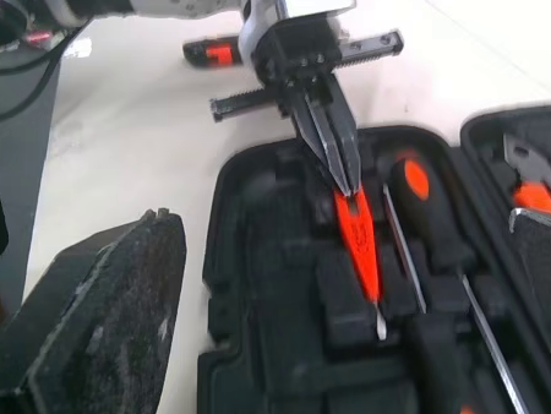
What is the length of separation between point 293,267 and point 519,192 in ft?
0.424

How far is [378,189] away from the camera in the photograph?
280 millimetres

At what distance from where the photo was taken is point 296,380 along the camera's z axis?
8.30 inches

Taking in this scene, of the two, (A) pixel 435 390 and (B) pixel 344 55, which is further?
(B) pixel 344 55

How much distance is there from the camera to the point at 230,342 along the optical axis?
211mm

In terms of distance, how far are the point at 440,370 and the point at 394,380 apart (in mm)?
20

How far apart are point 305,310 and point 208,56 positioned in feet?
0.933

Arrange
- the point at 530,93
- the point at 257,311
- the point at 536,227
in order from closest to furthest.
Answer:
the point at 536,227, the point at 257,311, the point at 530,93

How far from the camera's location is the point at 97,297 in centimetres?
6.5

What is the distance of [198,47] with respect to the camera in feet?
1.447

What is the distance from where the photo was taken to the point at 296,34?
259 millimetres

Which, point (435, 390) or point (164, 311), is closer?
point (164, 311)

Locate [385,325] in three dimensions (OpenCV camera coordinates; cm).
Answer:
(4.9, 5.3, 21.6)

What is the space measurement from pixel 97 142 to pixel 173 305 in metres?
0.318

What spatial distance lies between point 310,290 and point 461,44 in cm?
30.8

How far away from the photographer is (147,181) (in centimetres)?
33.8

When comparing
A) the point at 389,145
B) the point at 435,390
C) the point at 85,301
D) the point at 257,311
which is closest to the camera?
the point at 85,301

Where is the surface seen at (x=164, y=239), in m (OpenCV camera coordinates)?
(-0.021, 0.006, 0.092)

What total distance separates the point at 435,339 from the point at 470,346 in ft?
0.062

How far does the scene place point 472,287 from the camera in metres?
0.220

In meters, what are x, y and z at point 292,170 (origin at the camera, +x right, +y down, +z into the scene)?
(0.010, -0.023, 0.300)

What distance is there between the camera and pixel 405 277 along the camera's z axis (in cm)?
22.9

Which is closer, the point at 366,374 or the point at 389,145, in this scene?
the point at 366,374
